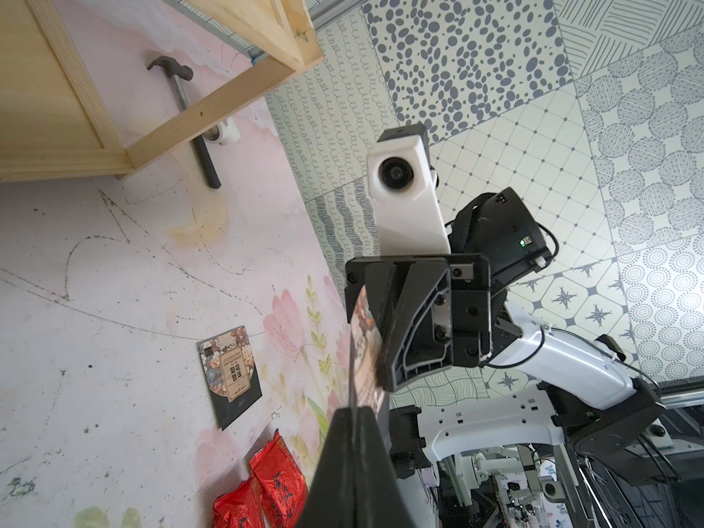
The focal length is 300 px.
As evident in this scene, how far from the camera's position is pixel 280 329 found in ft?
1.540

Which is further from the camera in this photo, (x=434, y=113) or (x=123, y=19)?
(x=434, y=113)

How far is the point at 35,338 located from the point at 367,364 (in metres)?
0.238

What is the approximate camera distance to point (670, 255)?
608 millimetres

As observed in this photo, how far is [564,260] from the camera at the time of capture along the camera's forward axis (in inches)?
26.02

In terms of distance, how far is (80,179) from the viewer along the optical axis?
258 millimetres

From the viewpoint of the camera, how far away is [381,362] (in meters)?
0.135

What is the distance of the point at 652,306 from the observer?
64.2 cm

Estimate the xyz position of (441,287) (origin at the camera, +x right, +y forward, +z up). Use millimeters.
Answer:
(54, 178, -13)

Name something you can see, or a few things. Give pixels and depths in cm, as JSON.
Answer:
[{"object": "hammer", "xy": [206, 162], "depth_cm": 40.3}]

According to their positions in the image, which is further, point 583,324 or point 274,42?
point 583,324

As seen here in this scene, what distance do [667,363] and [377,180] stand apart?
2.896 ft

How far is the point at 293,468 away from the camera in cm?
36.5

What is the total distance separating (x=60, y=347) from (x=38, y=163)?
126 millimetres

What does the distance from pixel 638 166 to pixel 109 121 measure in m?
0.854

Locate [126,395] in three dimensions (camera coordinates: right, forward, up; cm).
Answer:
(-18.5, 24.6, -10.1)

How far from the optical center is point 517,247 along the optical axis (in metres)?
0.245

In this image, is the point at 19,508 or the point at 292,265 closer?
the point at 19,508
